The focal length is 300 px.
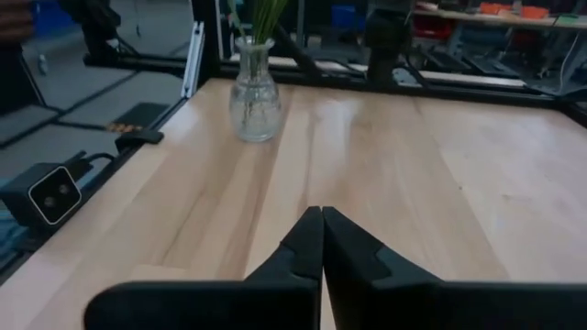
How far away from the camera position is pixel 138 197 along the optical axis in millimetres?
321

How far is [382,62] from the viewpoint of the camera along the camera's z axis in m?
0.588

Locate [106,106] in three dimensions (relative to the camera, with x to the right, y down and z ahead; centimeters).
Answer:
(-150.3, -47.8, 235.5)

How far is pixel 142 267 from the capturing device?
0.829 feet

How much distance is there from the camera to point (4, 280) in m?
0.235

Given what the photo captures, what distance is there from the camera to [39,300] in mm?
224

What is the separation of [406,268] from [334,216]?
0.035 meters

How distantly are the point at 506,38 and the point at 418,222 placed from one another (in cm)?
384.8

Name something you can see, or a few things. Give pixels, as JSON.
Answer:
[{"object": "clear vase", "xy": [254, 101]}]

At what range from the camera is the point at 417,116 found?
53.2 cm

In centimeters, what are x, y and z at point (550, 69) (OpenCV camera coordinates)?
(284.4, -108.3, 326.7)

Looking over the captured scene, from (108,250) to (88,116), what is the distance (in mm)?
2414

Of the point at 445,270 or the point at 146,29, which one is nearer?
the point at 445,270

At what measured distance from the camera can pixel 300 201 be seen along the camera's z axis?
33.2 cm

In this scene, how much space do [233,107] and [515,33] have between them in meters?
4.061

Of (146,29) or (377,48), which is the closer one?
(377,48)

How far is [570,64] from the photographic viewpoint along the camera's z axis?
9.510 feet
